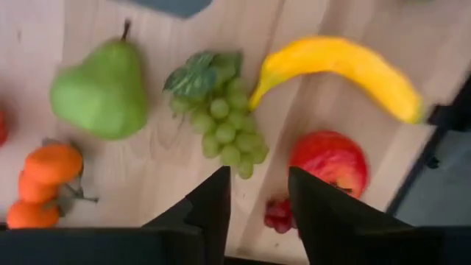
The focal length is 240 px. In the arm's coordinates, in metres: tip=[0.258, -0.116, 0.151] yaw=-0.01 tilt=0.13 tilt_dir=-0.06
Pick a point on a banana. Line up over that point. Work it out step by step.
Banana: pixel (322, 54)
Spot straight below the gripper: (233, 112)
Offset right in the image ≈ 0.085 m
Offset up in the image ≈ 0.049 m
Image right, in the arm's axes = (cos(yaw), sin(yaw)) = (cos(-0.01), sin(-0.01)) = (1.000, -0.010)
Image up, in the arm's axes = (-sin(yaw), cos(yaw)) = (0.010, 1.000)
Move = offset right × image right + offset up × image up = 0.085 × (1.000, -0.010) + 0.049 × (0.010, 1.000) = (0.085, 0.048) m
Target = tip + move = (0.258, -0.116) + (0.085, 0.048) = (0.343, -0.068) m
Length of the move = √(0.085² + 0.048²) = 0.098 m
Lined up already (within 0.02 m)? 0.098 ≥ 0.02, so no
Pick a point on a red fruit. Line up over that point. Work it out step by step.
Red fruit: pixel (327, 154)
Spot straight below the gripper: (233, 112)
Offset right in the image ≈ 0.087 m
Offset up in the image ≈ -0.041 m
Image right, in the arm's axes = (cos(yaw), sin(yaw)) = (cos(-0.01), sin(-0.01)) = (1.000, -0.010)
Image up, in the arm's axes = (-sin(yaw), cos(yaw)) = (0.010, 1.000)
Move = offset right × image right + offset up × image up = 0.087 × (1.000, -0.010) + (-0.041) × (0.010, 1.000) = (0.087, -0.042) m
Target = tip + move = (0.258, -0.116) + (0.087, -0.042) = (0.345, -0.158) m
Length of the move = √(0.087² + (-0.042)²) = 0.097 m
Lined up already (within 0.02 m)? 0.097 ≥ 0.02, so no
